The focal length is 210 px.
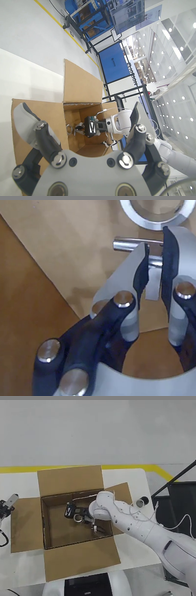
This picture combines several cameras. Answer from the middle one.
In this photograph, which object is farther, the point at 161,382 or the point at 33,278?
the point at 33,278

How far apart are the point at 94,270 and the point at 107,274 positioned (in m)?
0.01

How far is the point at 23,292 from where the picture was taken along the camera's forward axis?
190 mm

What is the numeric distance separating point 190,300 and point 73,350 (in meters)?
0.04

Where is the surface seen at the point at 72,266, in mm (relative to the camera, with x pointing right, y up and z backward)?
(-23, 27, -192)

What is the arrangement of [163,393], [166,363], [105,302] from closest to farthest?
[163,393]
[105,302]
[166,363]

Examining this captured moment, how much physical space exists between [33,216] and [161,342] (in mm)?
156

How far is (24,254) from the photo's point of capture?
19.3 centimetres

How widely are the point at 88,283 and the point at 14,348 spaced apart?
70 millimetres

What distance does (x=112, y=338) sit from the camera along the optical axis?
0.08m

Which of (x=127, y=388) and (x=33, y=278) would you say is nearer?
(x=127, y=388)

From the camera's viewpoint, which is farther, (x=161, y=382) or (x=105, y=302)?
(x=105, y=302)

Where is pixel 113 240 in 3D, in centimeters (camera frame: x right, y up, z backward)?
(0.9, 4.4, -15.9)

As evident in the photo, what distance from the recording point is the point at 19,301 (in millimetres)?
186

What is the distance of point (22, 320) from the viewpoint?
18.6cm

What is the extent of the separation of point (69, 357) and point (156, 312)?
0.443 ft

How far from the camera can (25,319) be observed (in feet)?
0.62

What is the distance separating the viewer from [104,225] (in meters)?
0.15

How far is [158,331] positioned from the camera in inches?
8.30

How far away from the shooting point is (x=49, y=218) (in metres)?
0.17

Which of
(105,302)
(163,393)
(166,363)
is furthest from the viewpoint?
(166,363)

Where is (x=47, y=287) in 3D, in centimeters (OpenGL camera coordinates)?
(-4.6, 1.1, -20.8)

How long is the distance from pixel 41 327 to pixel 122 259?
0.288 ft
